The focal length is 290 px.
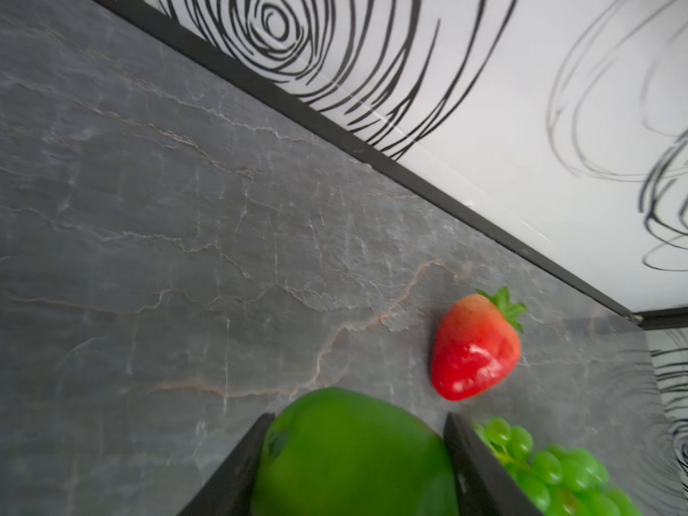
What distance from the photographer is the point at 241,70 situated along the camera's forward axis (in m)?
0.229

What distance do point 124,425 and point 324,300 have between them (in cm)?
11.0

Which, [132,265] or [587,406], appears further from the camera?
[587,406]

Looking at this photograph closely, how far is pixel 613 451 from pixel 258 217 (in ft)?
1.566

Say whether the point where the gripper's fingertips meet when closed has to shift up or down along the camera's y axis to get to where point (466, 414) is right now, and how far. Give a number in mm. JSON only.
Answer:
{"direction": "down", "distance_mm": 67}

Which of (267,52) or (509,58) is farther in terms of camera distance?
(267,52)

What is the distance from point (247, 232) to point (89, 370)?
0.092 metres

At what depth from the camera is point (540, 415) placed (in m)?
0.273

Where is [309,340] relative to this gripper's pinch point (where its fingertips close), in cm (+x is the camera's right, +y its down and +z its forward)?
(-2.6, -0.4, 8.5)

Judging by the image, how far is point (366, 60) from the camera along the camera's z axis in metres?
0.225

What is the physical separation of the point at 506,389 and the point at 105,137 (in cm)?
33.9

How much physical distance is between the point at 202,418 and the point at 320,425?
10.0 cm

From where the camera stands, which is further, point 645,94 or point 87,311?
point 645,94

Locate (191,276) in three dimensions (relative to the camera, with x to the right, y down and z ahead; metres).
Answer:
(-0.080, 0.009, 0.157)

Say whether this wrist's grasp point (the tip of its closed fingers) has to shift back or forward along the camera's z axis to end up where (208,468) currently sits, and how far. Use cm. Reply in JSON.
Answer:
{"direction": "forward", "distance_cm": 4.5}

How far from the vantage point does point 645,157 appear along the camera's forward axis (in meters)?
0.250

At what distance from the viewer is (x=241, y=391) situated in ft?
0.504

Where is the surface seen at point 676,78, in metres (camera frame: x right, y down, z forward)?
(0.242, -0.122, 0.195)

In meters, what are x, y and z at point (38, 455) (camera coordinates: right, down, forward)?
(-0.115, 0.070, 0.116)

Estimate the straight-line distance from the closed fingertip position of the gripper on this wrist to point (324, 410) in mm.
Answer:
26

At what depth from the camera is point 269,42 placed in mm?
223

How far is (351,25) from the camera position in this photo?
207 mm

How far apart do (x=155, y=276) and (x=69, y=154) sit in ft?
0.215

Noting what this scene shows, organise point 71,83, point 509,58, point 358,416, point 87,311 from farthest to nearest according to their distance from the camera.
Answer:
point 509,58 > point 71,83 > point 87,311 > point 358,416

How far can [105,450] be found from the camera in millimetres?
124

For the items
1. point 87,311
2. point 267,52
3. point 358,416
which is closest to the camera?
point 358,416

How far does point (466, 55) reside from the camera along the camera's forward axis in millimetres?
210
